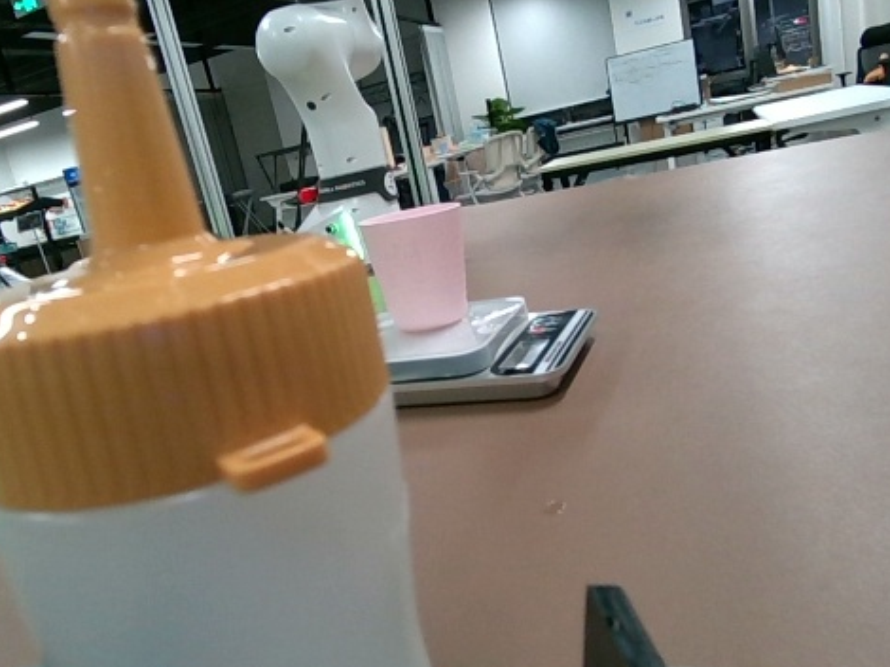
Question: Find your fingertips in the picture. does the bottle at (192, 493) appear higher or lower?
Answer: higher

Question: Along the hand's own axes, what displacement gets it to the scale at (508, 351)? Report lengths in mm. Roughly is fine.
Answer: 65 mm right, 9 mm up and 343 mm forward

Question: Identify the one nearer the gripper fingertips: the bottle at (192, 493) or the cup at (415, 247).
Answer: the bottle

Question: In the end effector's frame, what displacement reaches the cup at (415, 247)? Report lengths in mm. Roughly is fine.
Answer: 1 mm right, 80 mm up and 359 mm forward

